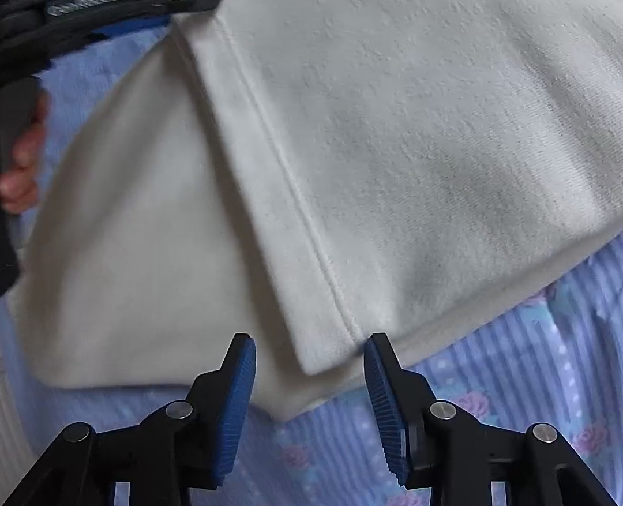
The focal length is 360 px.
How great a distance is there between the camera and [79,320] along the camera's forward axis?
0.251 m

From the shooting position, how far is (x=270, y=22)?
0.163 meters

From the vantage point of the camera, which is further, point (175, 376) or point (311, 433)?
point (175, 376)

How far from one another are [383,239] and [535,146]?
0.241 ft

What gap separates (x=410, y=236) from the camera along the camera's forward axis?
0.463 ft

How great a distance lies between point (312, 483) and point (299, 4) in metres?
0.268

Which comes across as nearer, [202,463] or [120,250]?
[202,463]

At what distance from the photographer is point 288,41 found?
0.159 metres

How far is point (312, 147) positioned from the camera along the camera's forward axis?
0.157m

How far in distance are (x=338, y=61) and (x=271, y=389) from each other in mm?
167

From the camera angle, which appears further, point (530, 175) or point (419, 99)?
point (419, 99)

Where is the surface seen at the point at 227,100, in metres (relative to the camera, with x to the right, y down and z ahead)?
(-0.045, -0.082, 0.174)

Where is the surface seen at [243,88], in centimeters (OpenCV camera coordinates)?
(-3.6, -8.7, 17.0)

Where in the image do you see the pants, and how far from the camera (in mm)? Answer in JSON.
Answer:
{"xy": [448, 81], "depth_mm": 124}

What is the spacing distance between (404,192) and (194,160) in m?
0.118

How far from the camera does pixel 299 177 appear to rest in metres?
0.161

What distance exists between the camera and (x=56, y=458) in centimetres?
5.3

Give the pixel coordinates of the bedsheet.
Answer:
(621, 398)

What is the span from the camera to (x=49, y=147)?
0.329 m
